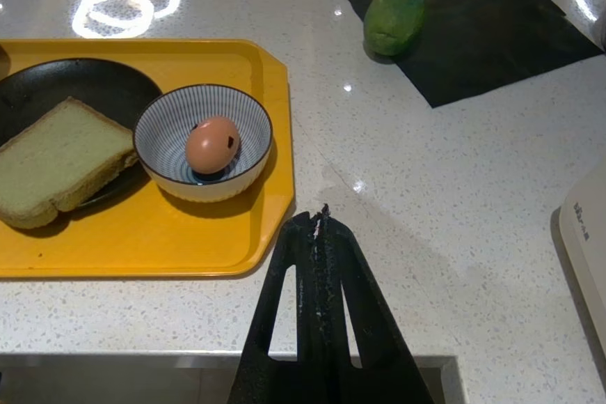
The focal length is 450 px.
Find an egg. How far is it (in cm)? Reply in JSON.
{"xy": [214, 138], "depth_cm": 38.1}
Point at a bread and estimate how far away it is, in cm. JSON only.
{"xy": [69, 154], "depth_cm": 40.2}
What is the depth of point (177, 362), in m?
0.348
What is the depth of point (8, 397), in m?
1.148
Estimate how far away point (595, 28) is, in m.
0.544
